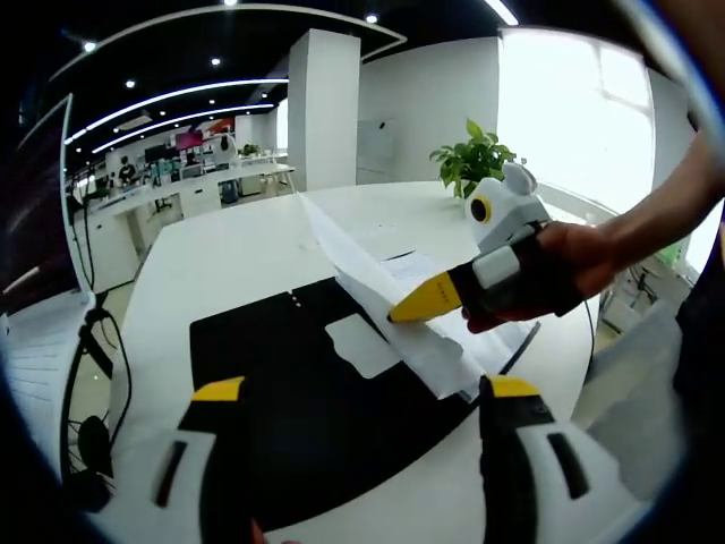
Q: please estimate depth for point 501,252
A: ~14.5 centimeters
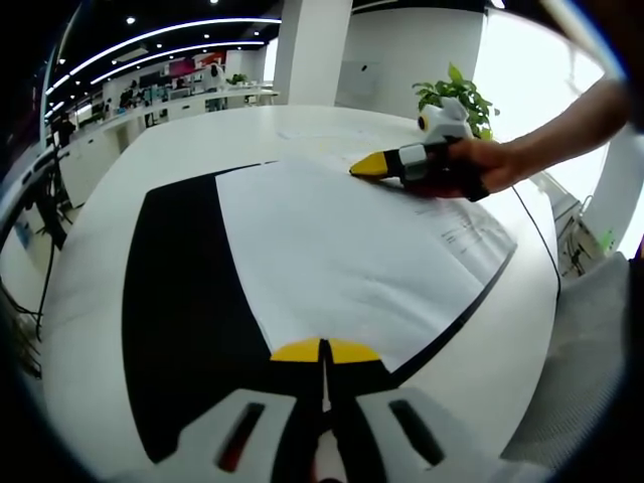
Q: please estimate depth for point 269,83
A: ~465.0 centimeters
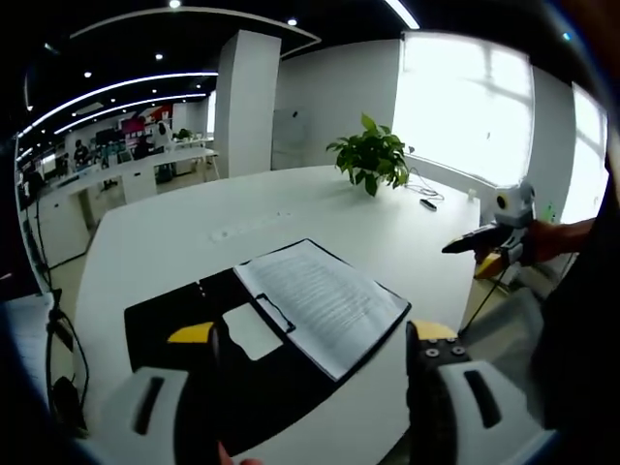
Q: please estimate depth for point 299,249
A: ~49.8 centimeters
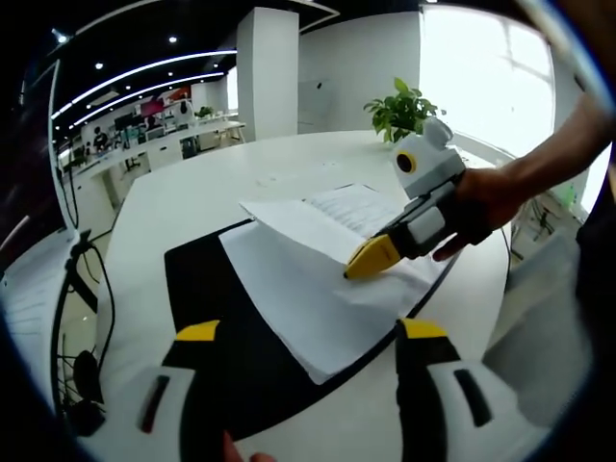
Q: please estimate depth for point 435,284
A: ~25.3 centimeters
